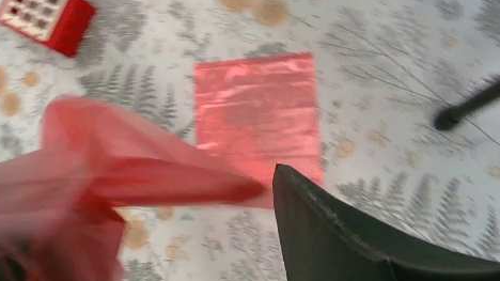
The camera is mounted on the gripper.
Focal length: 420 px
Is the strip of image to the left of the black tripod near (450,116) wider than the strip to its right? yes
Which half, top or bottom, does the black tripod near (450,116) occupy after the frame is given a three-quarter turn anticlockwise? bottom
